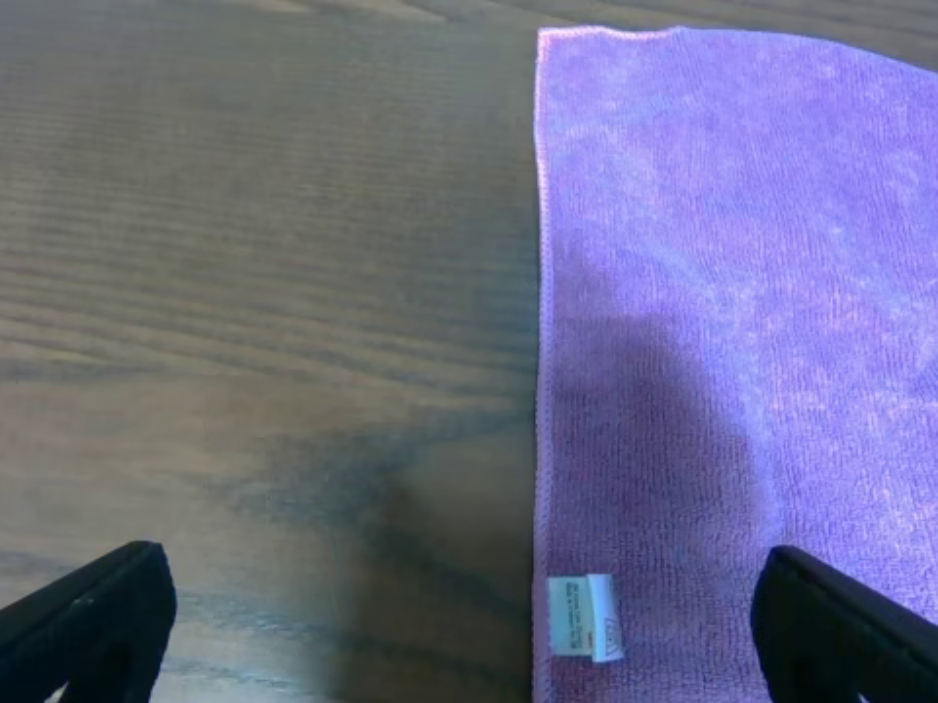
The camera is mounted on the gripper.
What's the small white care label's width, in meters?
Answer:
0.020 m
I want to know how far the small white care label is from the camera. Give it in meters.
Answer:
0.181 m
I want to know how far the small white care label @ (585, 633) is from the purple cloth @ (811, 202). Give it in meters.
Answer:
0.186 m
